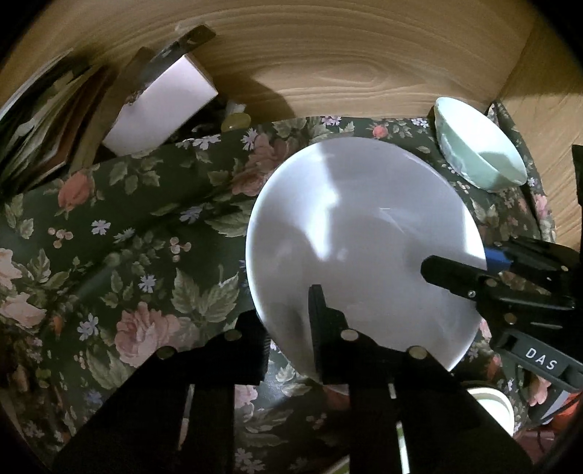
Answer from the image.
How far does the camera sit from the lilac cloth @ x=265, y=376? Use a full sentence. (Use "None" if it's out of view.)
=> None
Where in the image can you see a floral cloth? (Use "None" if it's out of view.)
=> x=127, y=226
